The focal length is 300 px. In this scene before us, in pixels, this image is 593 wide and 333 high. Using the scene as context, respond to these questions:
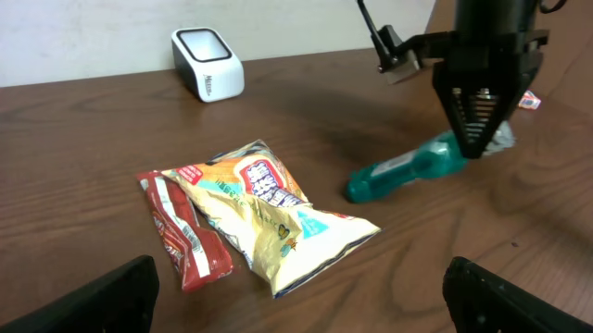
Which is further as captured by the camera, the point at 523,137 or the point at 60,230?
the point at 523,137

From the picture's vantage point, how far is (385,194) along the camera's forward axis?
0.362 meters

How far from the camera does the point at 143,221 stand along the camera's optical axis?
313 millimetres

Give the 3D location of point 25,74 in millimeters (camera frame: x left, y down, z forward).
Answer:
(442, -150, 482)

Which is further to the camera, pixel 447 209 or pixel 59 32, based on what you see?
pixel 59 32

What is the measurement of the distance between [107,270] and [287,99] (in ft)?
1.332

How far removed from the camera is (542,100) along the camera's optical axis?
76.9cm

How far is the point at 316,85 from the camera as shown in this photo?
2.098 ft

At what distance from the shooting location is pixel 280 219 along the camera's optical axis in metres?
0.268

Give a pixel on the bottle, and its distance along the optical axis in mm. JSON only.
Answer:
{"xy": [406, 170], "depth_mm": 322}

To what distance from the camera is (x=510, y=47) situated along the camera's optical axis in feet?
0.704

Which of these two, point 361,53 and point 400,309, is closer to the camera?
point 400,309

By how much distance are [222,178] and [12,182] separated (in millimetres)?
240

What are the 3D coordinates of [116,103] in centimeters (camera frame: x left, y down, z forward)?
(29.3, -10.3, 48.0)

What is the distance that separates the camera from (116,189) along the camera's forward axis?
34.2 cm

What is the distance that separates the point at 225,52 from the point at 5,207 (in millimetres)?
370

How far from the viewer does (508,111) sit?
233 mm

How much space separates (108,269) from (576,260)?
0.514m
